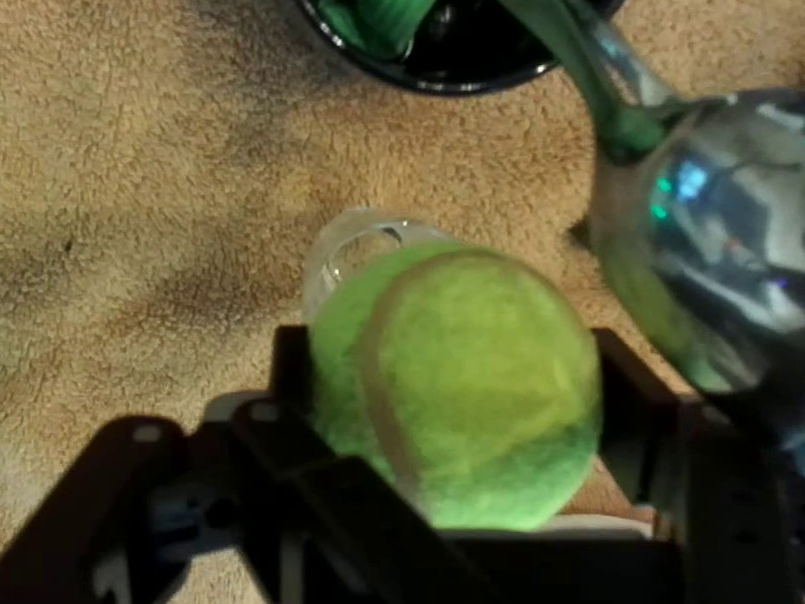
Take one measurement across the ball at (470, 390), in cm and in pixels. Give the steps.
Actual size: about 6.0 cm
Edge pixels: (308, 330), (600, 438)
Apparent size = sqrt((600 - 308)^2 + (438 - 330)^2) = 311 px
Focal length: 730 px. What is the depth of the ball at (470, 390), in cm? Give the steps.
Distance = focal length * actual size / apparent size = 730 * 6.0 / 311 = 14.1 cm
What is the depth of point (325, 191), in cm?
25.3
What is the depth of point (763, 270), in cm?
11.0
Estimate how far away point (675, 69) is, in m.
0.246
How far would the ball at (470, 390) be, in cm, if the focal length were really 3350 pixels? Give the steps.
Distance = focal length * actual size / apparent size = 3350 * 6.0 / 311 = 64.6 cm
